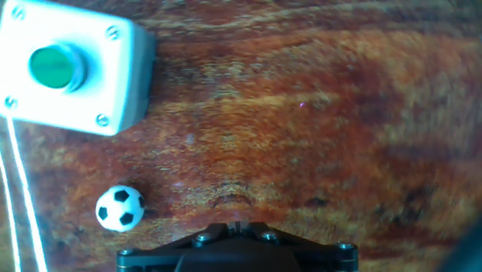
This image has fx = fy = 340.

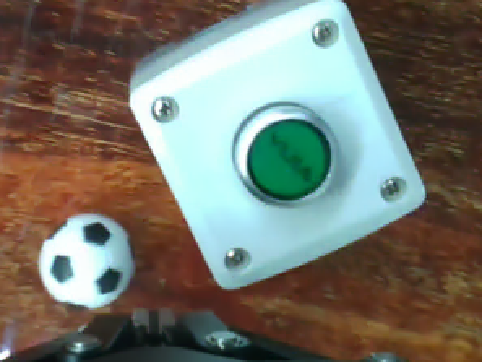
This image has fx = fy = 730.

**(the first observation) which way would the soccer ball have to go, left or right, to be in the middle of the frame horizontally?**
right

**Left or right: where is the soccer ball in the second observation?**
left

